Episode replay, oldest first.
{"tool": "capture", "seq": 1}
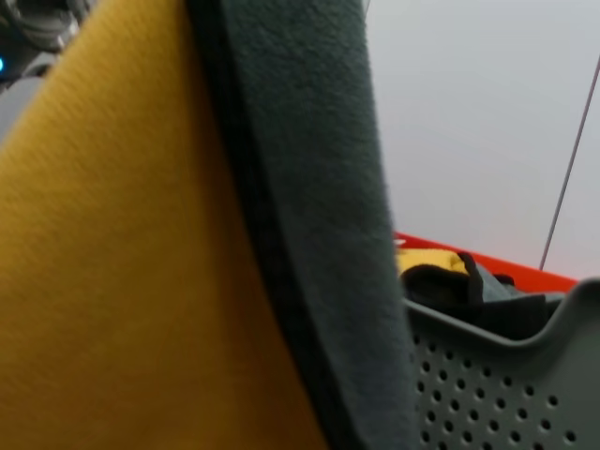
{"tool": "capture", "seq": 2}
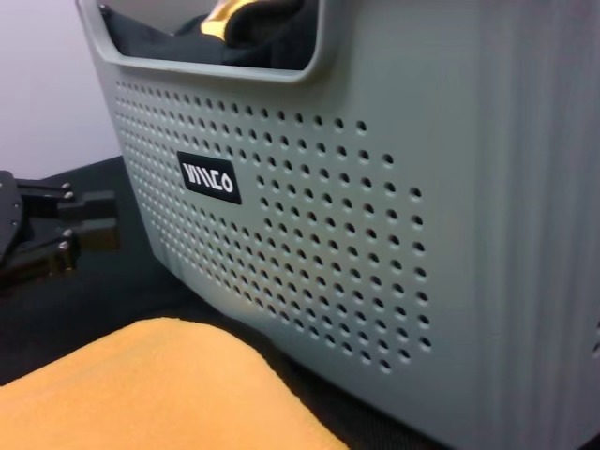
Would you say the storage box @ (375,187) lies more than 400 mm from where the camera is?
no

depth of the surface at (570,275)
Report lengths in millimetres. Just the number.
178

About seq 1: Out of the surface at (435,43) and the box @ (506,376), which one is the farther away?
surface at (435,43)

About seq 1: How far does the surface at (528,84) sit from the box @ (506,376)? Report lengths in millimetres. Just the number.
434

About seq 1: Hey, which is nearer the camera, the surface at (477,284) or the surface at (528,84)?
surface at (477,284)

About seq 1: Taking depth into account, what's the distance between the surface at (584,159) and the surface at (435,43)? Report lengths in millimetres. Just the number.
283

